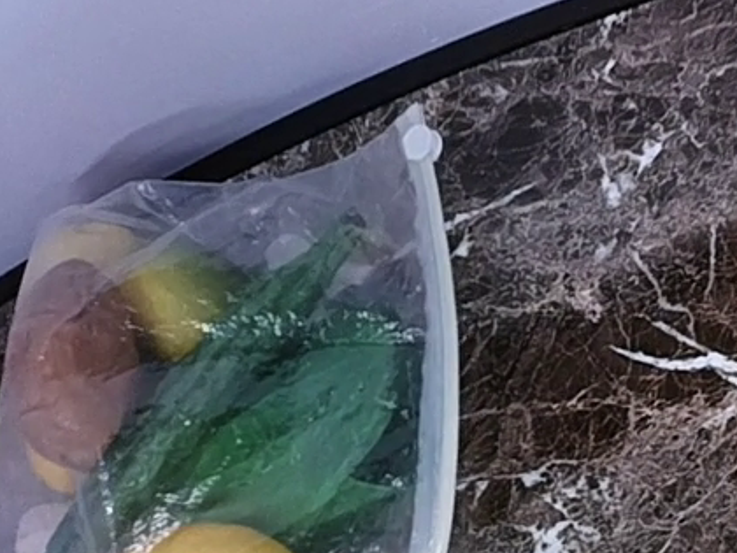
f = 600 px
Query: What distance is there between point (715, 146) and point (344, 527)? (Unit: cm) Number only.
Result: 24.6
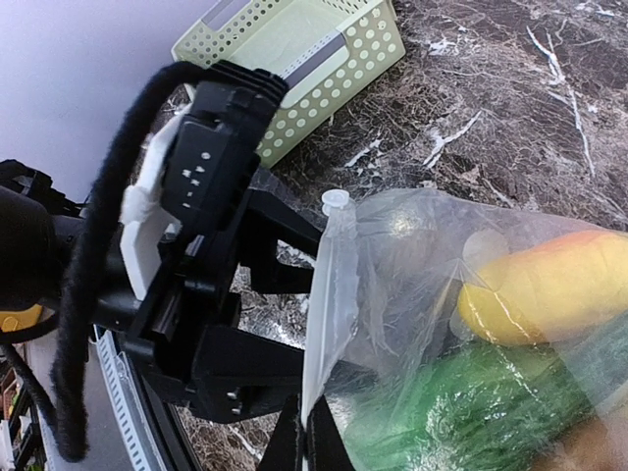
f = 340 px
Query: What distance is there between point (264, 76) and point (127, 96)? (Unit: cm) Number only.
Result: 60.3
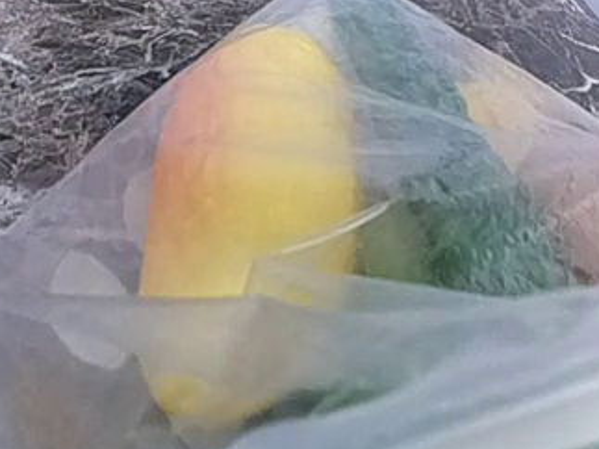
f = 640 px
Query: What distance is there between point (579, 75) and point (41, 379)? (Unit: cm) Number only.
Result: 42.1
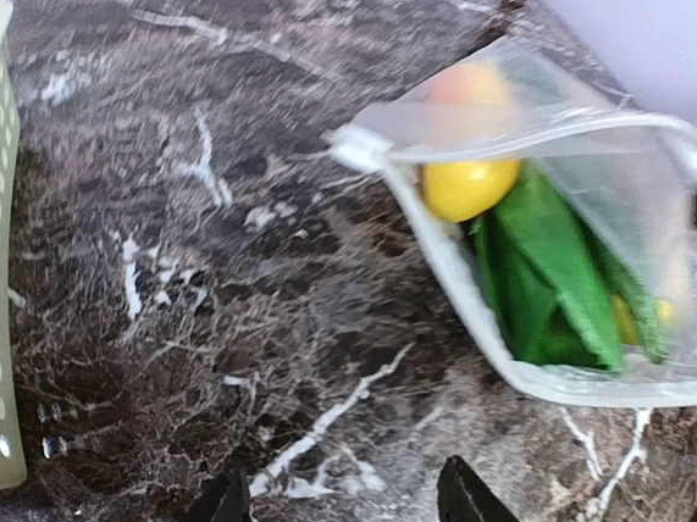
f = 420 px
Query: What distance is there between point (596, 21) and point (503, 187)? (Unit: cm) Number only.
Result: 64.2
